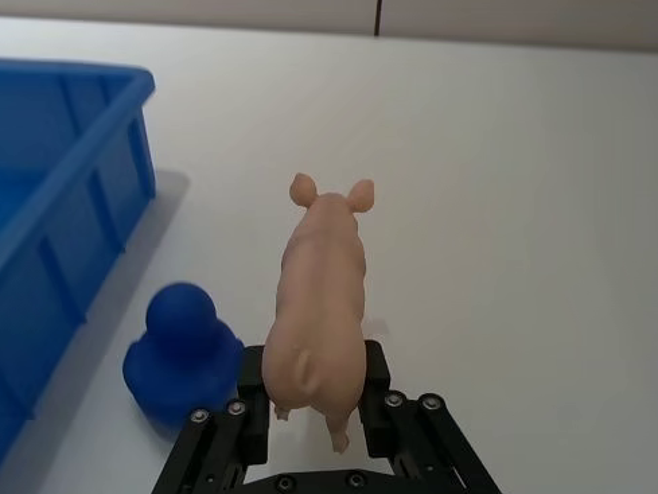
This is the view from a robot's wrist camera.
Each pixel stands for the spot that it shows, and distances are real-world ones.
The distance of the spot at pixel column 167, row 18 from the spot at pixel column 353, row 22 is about 18.1 cm.
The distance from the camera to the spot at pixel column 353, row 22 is 48.7 cm.
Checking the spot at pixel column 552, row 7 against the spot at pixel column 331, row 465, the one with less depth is the spot at pixel column 331, row 465.
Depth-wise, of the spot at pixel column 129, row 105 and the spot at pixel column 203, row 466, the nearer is the spot at pixel column 203, row 466.
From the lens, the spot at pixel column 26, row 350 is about 19.1 cm away.
